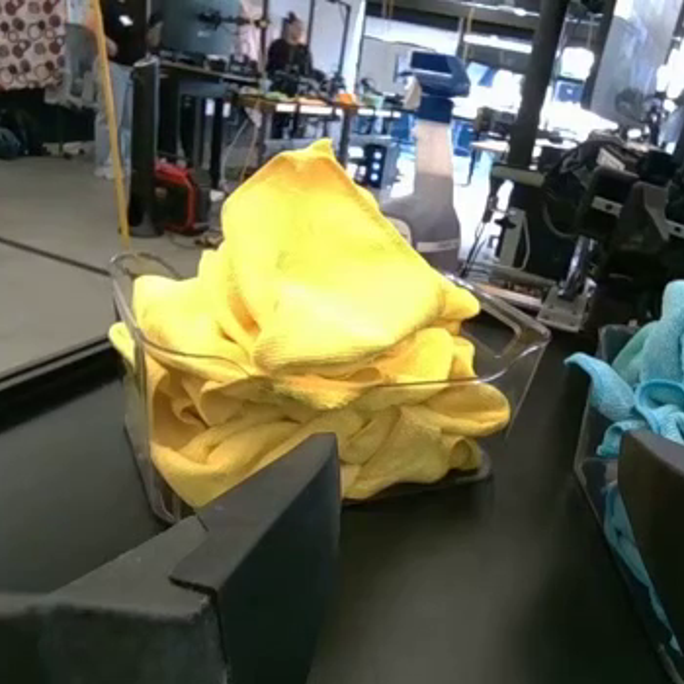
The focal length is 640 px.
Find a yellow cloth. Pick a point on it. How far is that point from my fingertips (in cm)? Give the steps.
Where the fingertips would meet: pixel (478, 469), depth ≈ 11.0 cm
Yellow cloth: pixel (307, 329), depth ≈ 29.9 cm
Ahead = object depth - fingertip depth = 29.9 - 11.0 = 18.9 cm
Right of the fingertips ≈ -6.3 cm
Down from the fingertips ≈ -3.3 cm
Distance = √(ahead² + right² + down²) = √(18.9² + (-6.3)² + (-3.3)²) = 20.2 cm
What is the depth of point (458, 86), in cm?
60.4
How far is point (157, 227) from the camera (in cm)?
396.7
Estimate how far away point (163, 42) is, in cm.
384.0
